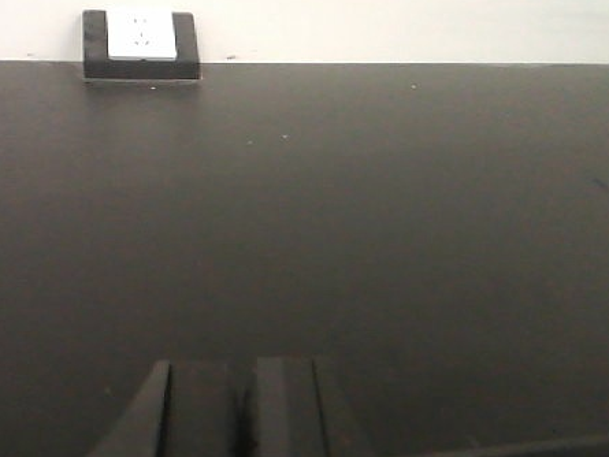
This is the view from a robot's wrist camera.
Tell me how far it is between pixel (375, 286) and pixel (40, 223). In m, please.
roughly 0.247m
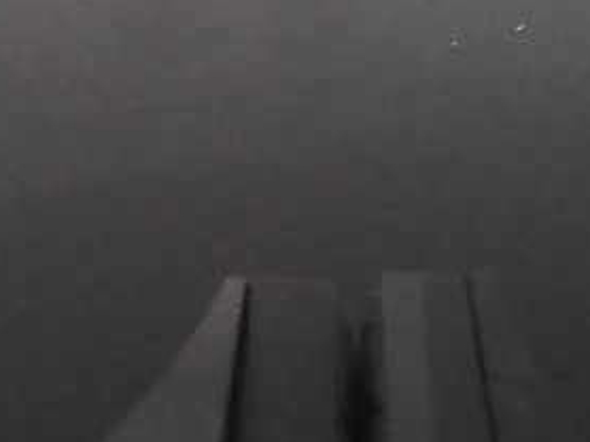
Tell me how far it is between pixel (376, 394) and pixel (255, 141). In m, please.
roughly 0.357m
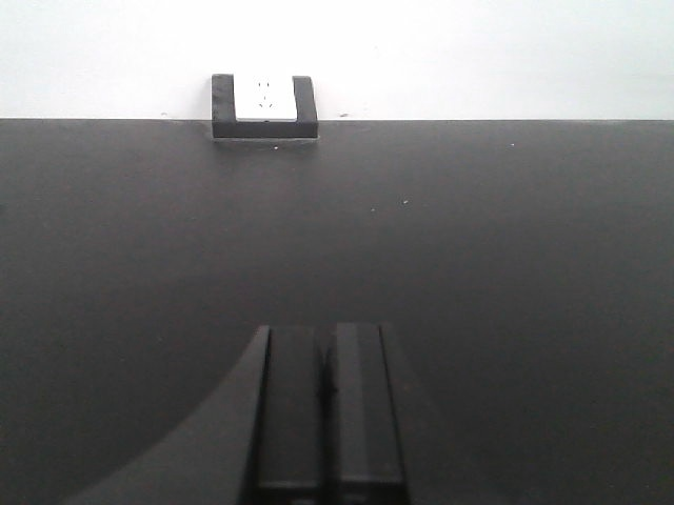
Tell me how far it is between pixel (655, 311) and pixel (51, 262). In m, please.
roughly 0.484m
